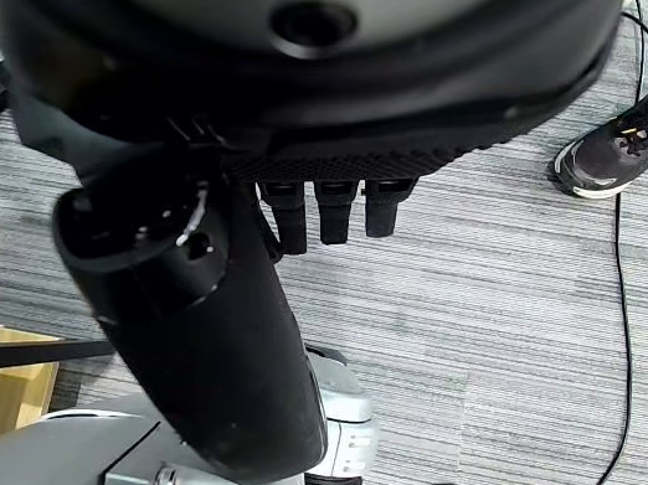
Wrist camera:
- Work out how far the spot at pixel <644, 388> is from the camera's viewpoint. Round it.
- 23 in
- Which one is less deep in the scene, the spot at pixel <626, 316> or the spot at pixel <155, 439>?
- the spot at pixel <155, 439>
- How far away from the viewer does the spot at pixel <643, 267> sit? Round it.
- 25 in
- What's the camera depth reading for the spot at pixel <546, 314>? Round it.
- 24 in
- which is deeper the spot at pixel <243, 184> or the spot at pixel <42, 308>
- the spot at pixel <42, 308>
